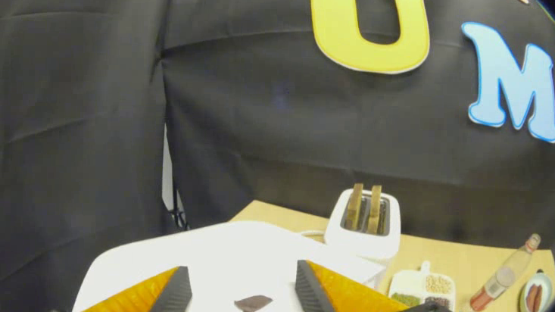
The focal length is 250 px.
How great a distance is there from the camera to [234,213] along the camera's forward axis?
34.08 inches

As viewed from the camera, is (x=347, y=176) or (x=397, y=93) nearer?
(x=397, y=93)

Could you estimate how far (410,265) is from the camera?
1.577 ft

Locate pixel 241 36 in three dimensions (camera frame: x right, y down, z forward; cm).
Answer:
(-8.9, -39.0, 61.2)

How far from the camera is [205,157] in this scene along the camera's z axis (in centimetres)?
80.6

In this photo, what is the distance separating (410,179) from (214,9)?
804 millimetres

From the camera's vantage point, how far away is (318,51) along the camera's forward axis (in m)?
0.561

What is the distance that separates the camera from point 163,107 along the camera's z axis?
0.791m

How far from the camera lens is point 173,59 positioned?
713mm

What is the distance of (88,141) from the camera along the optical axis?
55.2 centimetres

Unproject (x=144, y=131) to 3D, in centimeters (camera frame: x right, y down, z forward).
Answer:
(-45.0, -10.1, 73.5)

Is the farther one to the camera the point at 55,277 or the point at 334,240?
the point at 55,277

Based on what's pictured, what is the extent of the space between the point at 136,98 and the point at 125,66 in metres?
0.132

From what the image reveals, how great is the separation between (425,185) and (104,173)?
942mm

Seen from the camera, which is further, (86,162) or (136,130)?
(136,130)

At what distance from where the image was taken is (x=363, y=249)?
0.340 m

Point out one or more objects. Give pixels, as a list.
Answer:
- white rice cooker (226, 282)

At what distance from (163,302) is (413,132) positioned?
2.024ft
